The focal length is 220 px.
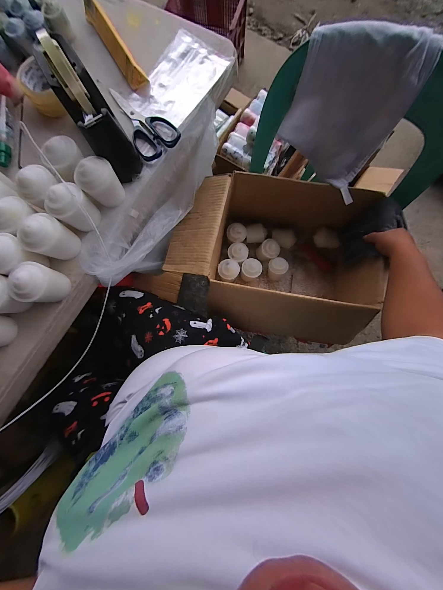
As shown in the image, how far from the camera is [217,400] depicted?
19.8 centimetres

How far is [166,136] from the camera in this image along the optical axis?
39.6cm

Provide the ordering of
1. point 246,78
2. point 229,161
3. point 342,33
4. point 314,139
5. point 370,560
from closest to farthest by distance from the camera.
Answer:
point 370,560, point 342,33, point 314,139, point 229,161, point 246,78

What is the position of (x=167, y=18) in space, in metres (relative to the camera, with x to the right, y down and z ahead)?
(-0.105, -0.538, 0.428)

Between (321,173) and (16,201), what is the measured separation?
604 mm

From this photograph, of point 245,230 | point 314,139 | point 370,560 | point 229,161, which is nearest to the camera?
point 370,560

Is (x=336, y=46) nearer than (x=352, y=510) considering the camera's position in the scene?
No

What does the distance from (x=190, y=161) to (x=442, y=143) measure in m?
0.489

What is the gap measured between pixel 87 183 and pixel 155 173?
12.2 centimetres

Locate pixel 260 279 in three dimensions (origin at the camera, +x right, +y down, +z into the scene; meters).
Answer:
(0.120, -0.047, 0.679)

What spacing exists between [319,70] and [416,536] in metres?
0.625

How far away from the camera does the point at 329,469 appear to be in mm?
135

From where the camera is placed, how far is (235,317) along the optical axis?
20.11 inches

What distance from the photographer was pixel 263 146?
535mm

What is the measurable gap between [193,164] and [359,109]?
349mm

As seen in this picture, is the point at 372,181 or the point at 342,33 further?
the point at 372,181

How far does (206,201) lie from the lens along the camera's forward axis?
0.518m

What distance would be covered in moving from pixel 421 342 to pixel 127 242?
18.51 inches

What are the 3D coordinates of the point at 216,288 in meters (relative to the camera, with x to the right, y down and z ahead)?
(-0.010, -0.014, 0.463)

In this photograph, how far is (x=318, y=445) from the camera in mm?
146

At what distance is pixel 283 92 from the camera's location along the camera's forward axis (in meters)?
0.438

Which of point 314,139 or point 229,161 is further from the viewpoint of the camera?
point 229,161

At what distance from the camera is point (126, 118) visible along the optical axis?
1.323ft
